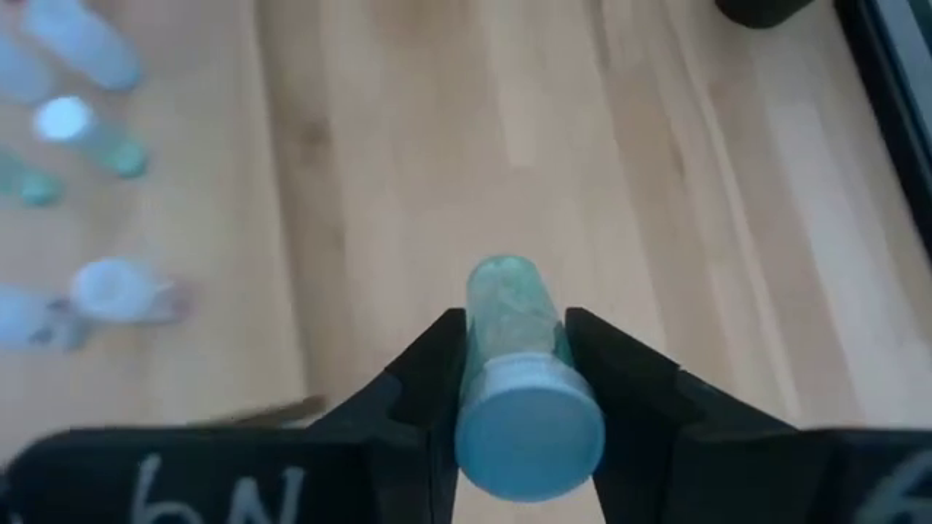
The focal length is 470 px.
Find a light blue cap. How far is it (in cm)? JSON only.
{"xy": [529, 424], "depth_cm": 7.3}
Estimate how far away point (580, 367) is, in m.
0.087
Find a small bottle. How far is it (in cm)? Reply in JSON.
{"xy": [69, 124], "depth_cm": 26.9}
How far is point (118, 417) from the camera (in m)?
0.291
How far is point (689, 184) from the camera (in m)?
0.400
